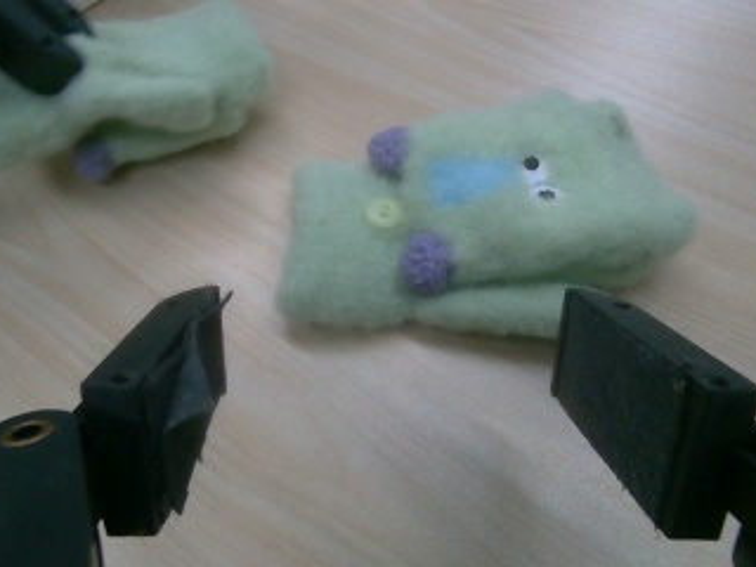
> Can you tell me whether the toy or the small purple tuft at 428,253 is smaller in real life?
small purple tuft
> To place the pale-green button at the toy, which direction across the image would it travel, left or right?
right
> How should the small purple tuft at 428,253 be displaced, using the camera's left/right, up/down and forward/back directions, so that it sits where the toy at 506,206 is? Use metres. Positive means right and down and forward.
0.02, -0.01, 0.00
